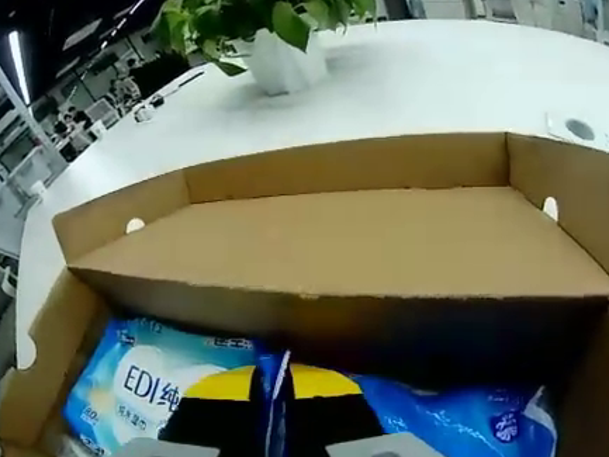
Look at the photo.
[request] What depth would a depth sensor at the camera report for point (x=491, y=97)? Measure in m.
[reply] Approximately 0.33 metres.
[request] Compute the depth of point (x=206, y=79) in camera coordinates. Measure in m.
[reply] 1.03 metres.
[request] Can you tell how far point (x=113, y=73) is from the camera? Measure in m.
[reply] I'd estimate 4.32 metres.
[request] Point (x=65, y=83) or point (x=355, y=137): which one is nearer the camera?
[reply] It's point (x=355, y=137).
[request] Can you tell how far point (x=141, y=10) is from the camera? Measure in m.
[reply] 3.91 metres or so.
